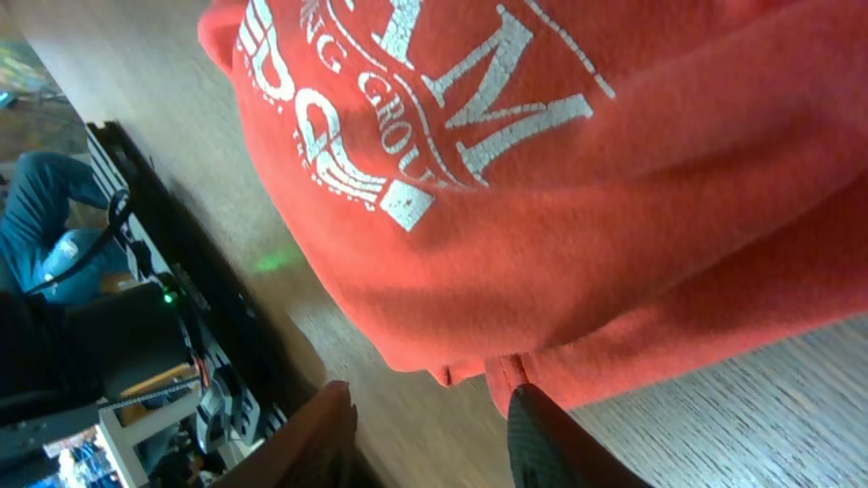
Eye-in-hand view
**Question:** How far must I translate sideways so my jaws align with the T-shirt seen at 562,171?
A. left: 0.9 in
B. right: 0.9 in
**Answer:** B

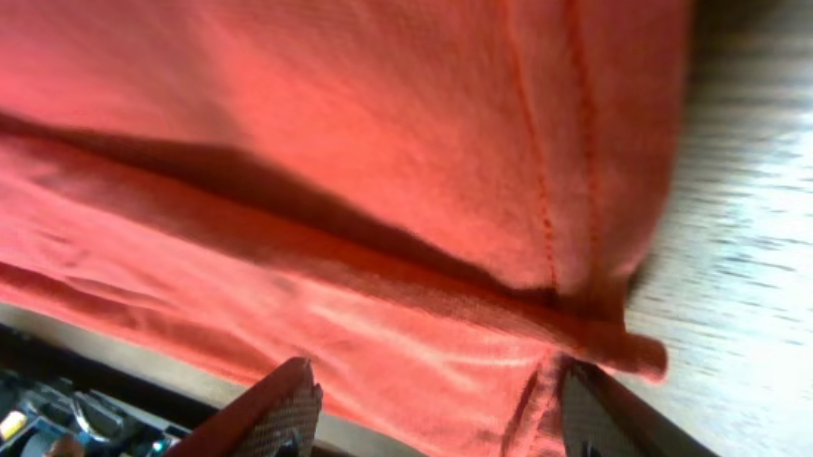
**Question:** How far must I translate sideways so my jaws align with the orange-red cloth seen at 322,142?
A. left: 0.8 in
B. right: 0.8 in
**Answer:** A

